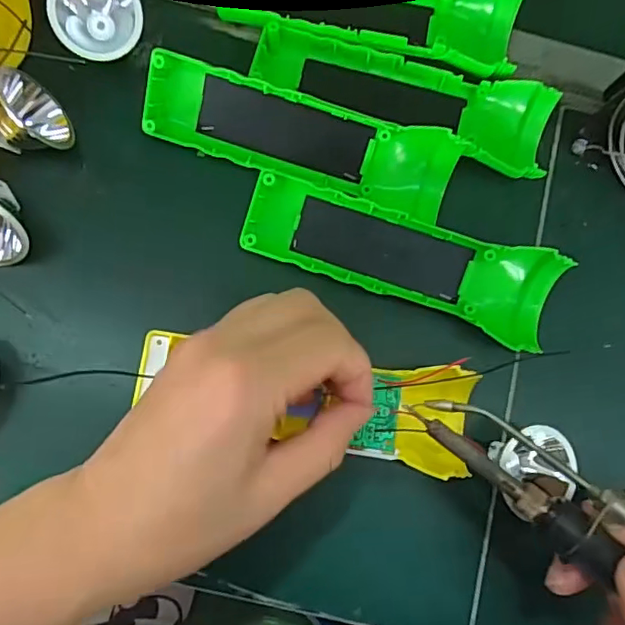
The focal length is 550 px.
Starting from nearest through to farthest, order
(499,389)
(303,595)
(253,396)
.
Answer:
(253,396) → (303,595) → (499,389)

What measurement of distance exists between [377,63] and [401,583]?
27.2 cm

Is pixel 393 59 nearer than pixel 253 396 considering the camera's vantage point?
No

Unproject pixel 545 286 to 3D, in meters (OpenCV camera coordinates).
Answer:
(0.120, -0.013, 0.280)

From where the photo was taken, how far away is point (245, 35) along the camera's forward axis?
311 millimetres

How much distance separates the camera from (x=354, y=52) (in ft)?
0.968

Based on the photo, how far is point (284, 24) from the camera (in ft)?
0.954

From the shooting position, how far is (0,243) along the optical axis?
0.268 m

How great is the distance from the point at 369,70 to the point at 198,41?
0.322 ft

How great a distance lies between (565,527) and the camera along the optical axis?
211mm

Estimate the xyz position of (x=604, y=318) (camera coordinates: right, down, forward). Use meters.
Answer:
(0.162, 0.003, 0.303)

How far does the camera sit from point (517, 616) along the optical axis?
27.5cm

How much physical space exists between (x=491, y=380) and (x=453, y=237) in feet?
0.270

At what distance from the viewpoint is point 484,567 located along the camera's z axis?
0.277 metres

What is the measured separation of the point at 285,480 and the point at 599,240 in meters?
0.221

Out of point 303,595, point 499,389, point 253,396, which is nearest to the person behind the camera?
point 253,396

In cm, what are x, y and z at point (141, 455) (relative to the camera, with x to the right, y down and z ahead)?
(-5.8, 4.8, 18.5)

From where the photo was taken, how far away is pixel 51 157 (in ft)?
0.951

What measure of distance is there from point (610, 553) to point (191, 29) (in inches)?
12.76

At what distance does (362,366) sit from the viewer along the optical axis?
0.219 meters

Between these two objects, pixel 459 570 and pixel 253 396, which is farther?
pixel 459 570

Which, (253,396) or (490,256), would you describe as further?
(490,256)

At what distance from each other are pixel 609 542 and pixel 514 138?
20.7cm
